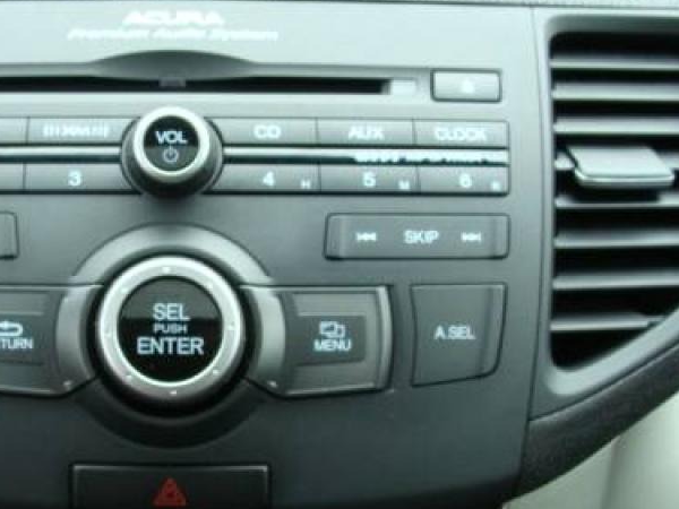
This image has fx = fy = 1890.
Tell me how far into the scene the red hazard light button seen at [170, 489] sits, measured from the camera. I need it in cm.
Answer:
63.1 cm, roughly.
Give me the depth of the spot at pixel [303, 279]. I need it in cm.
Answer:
62.9 cm or so.
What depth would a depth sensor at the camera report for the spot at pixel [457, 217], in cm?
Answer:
Maybe 63.9 cm.
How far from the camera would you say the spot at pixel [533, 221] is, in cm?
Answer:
I'd say 64.4 cm.
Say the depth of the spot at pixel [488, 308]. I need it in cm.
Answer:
Roughly 63.8 cm from the viewpoint.
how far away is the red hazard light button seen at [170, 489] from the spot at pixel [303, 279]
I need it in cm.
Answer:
It's about 8.3 cm.
